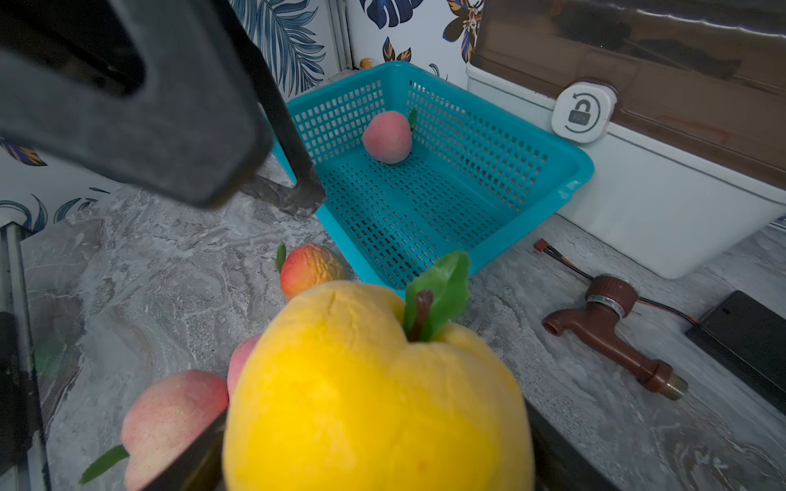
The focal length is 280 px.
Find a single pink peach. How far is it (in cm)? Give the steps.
Location: (387, 136)
Edges: (370, 123), (410, 152)
Size in the image = √((410 − 370)² + (152 − 123)²) = 49 px
Actual size ≈ 7.5 cm
Depth = focal length × actual size / size in the image = 280 × 7.5 / 49 = 42.9 cm
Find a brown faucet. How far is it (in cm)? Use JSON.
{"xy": [613, 336], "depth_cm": 25.7}
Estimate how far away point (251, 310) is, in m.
0.33
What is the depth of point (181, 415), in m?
0.20
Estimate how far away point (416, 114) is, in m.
0.46
